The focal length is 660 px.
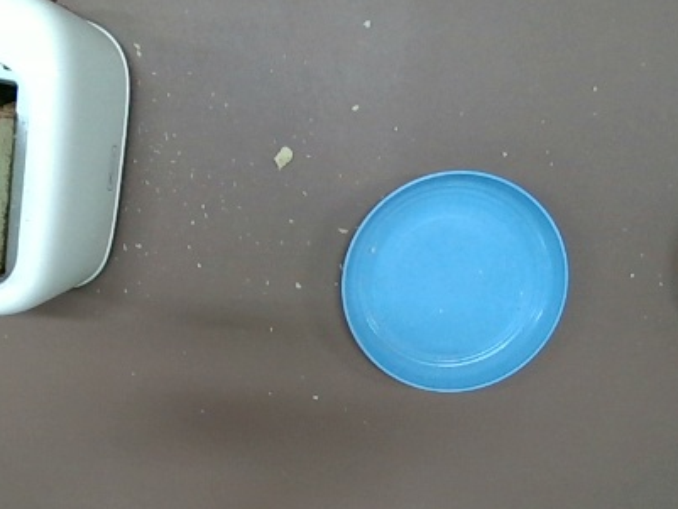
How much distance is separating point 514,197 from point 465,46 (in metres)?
0.14

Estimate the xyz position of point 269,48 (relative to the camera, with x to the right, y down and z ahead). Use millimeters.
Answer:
(-61, -176, 573)

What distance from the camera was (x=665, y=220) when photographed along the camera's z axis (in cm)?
61.6

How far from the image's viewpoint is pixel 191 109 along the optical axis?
57.5cm

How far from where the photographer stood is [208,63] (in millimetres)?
571

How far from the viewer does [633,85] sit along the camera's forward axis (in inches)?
23.50

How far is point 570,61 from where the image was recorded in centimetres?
59.1

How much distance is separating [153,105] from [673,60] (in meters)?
0.45

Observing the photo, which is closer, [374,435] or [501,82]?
[501,82]

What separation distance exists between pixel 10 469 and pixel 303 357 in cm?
31.7

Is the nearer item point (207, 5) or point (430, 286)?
point (207, 5)

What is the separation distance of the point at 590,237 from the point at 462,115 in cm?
16.1

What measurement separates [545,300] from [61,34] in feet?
1.47

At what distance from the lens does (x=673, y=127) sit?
0.60m

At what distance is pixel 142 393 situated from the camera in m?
0.61

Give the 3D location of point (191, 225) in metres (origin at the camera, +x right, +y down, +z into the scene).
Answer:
(-0.135, -0.026, 0.590)

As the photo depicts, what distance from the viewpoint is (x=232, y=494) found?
631 mm

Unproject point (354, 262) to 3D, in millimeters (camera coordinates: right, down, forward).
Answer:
(12, 8, 589)

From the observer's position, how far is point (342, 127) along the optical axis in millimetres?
586

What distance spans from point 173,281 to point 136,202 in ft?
0.26
